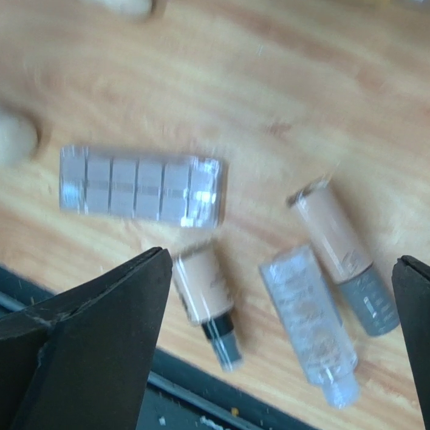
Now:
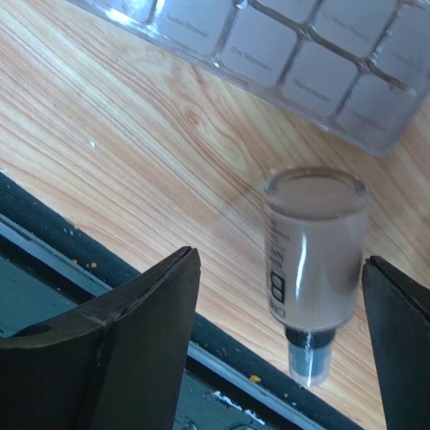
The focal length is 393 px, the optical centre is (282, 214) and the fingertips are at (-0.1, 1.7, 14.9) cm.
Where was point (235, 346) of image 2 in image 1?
[211, 384]
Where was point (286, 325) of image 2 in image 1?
[197, 321]
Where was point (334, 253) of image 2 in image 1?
[201, 272]
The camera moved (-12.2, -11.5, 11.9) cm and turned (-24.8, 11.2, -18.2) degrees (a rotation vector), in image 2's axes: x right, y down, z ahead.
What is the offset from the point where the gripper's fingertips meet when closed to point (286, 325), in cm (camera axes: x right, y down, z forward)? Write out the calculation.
In image 1: (197, 321)
Lens distortion: small
With the camera's turn undone = (197, 321) rotated by (24.8, -11.2, 18.2) degrees = (109, 104)
Parallax in y = 104 - 325 = -221 px
Pixels from centre = 104 - 214 = -110 px
Depth = (focal length * move down - pixels from centre * move ahead) / parallax = (393 * (-11.5) - (-110) * 11.9) / (-221) = (-4519.5 - (-1309)) / (-221) = -3210.5 / (-221) = 14.5 cm
Right of the camera = (x - centre x) * depth / focal length = (286 - 282) * 14.5 / 393 = 0.1 cm
Down from the camera = (y - centre y) * depth / focal length = (325 - 214) * 14.5 / 393 = 4.1 cm
Offset = (right, down, depth) - fingertips = (0.1, 4.1, 14.5) - (-0.1, 1.7, 14.9) = (0.2, 2.4, -0.4) cm
If I closed now, would that point be between the fingertips? maybe
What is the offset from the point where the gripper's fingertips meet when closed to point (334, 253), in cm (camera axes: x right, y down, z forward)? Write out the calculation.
In image 1: (201, 272)
Lens distortion: small
With the camera's turn undone = (201, 272) rotated by (24.8, -11.2, 18.2) degrees = (123, 53)
Parallax in x = 123 - 334 = -211 px
Pixels from centre = 123 - 282 = -159 px
Depth = (focal length * move right - pixels from centre * move ahead) / parallax = (393 * (-12.2) - (-159) * 11.9) / (-211) = (-4794.6 - (-1892.1)) / (-211) = -2902.5 / (-211) = 13.8 cm
Right of the camera = (x - centre x) * depth / focal length = (334 - 282) * 13.8 / 393 = 1.8 cm
Down from the camera = (y - centre y) * depth / focal length = (253 - 214) * 13.8 / 393 = 1.4 cm
Offset = (right, down, depth) - fingertips = (1.8, 1.4, 13.8) - (-0.1, 1.7, 14.9) = (1.9, -0.3, -1.1) cm
If I closed now, would that point be between the fingertips? maybe
